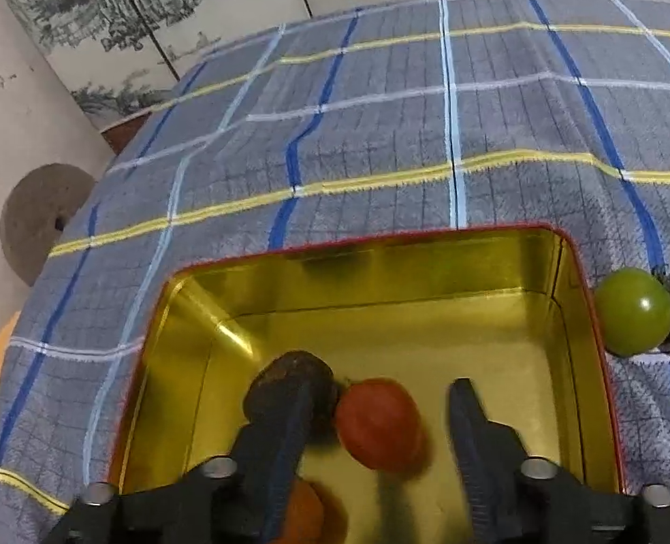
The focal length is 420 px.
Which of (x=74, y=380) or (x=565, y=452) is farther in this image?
(x=74, y=380)

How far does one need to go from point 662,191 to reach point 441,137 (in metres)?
0.14

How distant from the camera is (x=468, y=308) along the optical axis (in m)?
0.18

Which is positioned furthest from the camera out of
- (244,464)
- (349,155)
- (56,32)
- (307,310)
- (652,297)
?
(56,32)

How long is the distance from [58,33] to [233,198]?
54.82 inches

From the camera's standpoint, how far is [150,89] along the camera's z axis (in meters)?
1.24

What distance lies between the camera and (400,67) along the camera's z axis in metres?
0.33

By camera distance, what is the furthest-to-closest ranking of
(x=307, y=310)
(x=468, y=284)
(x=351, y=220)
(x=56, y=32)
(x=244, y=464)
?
(x=56, y=32) > (x=351, y=220) > (x=307, y=310) > (x=468, y=284) > (x=244, y=464)

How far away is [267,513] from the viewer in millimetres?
65

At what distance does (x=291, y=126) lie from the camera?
12.48 inches

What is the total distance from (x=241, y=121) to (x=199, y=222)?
0.12m

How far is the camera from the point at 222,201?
28.5 centimetres

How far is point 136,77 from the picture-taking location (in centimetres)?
119.7

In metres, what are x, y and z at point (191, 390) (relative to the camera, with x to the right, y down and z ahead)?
(-0.071, 0.058, 0.192)

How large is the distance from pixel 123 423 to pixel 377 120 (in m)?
0.25

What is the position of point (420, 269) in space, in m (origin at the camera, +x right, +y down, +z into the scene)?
(0.035, -0.001, 0.169)

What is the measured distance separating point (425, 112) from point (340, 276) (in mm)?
165

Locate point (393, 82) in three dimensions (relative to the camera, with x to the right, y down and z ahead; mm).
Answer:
(45, -156, 315)

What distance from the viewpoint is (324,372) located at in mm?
165

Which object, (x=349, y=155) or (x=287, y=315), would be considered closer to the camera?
(x=287, y=315)

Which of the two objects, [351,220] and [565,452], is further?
[351,220]

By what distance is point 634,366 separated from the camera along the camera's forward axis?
136 millimetres

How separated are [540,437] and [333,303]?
111mm
